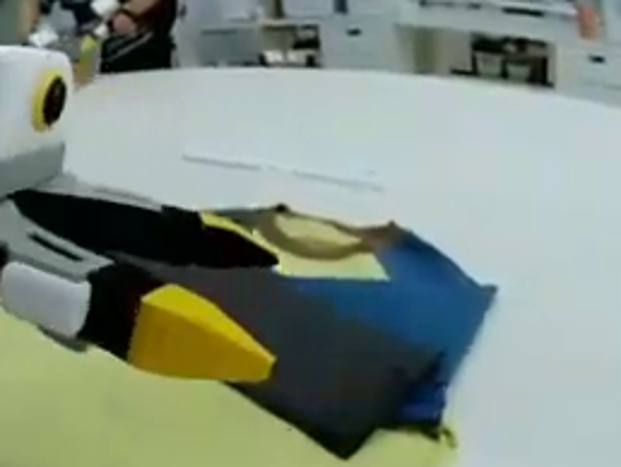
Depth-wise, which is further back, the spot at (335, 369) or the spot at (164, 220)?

the spot at (335, 369)

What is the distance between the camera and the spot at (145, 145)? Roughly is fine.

75 cm

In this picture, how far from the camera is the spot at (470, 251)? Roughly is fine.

41 cm

